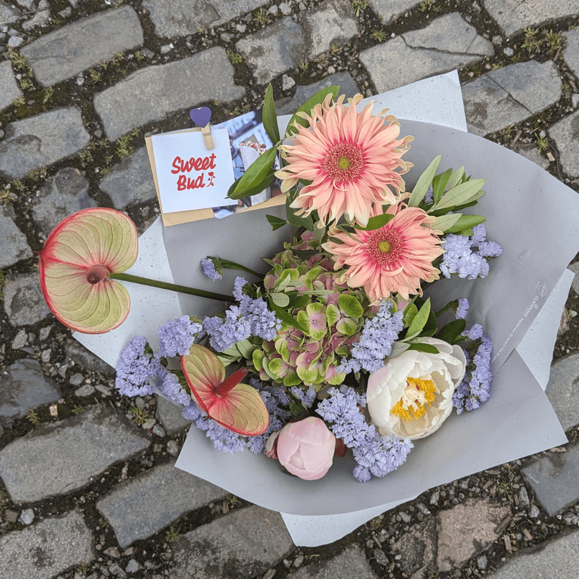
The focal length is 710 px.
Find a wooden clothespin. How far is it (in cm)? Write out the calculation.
Pixel: (203, 124)
Endpoints: (198, 108), (211, 148)
Span in the image = √((211 − 198)² + (148 − 108)²) = 42 px
Actual span ≈ 4.3 cm
Distance = focal length × actual span / span in the image = 710 × 4.3 / 42 = 72.7 cm
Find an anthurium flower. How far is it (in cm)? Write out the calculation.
Pixel: (89, 268)
Endpoints: (79, 331), (98, 207)
Span in the image = √((98 − 79)² + (331 − 207)²) = 125 px
Actual span ≈ 11.5 cm
Distance = focal length × actual span / span in the image = 710 × 11.5 / 125 = 65.3 cm
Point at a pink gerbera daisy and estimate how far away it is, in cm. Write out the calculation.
Pixel: (345, 161)
Endpoints: (290, 205), (399, 125)
Span in the image = √((399 − 290)² + (205 − 125)²) = 135 px
Actual span ≈ 12.7 cm
Distance = focal length × actual span / span in the image = 710 × 12.7 / 135 = 66.8 cm
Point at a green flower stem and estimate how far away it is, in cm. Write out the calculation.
Pixel: (171, 287)
Endpoints: (109, 274), (234, 299)
Span in the image = √((234 − 109)² + (299 − 274)²) = 127 px
Actual span ≈ 13.1 cm
Distance = focal length × actual span / span in the image = 710 × 13.1 / 127 = 73.2 cm
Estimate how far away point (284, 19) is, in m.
1.094
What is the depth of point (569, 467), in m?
1.087
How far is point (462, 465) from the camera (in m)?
0.719
